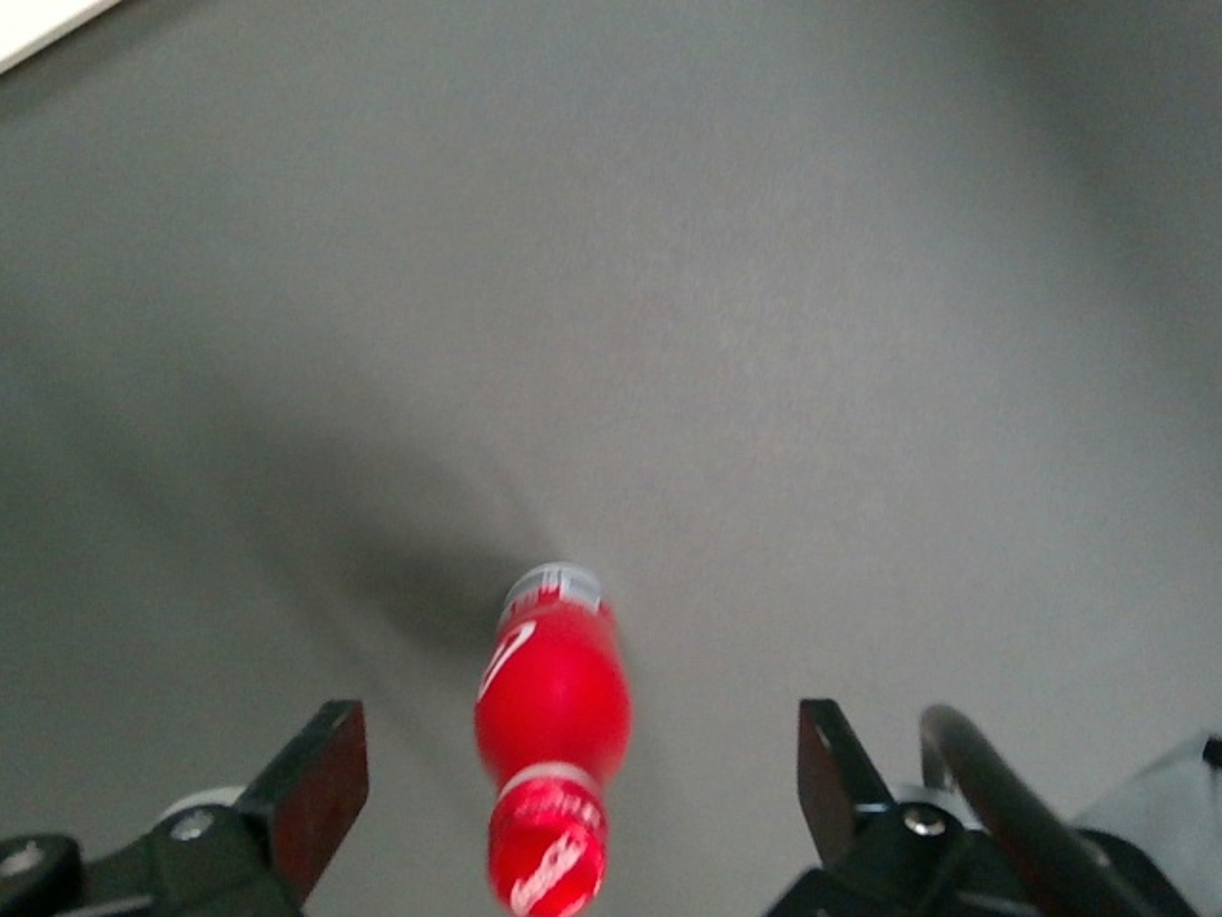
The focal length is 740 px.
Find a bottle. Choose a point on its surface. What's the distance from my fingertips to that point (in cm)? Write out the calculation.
Where the fingertips would meet: at (573, 712), depth ~ 15.5 cm
Bottle: at (554, 705), depth ~ 19.9 cm
Ahead = object depth - fingertip depth = 19.9 - 15.5 = 4.4 cm
Right of the fingertips ~ -0.8 cm
Down from the fingertips ~ 1.3 cm
Straight-line distance = sqrt(ahead**2 + right**2 + down**2) = sqrt(4.4**2 + (-0.8)**2 + 1.3**2) = 4.7 cm
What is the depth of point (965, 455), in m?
0.36
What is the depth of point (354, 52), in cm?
30.5
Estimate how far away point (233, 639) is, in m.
0.33
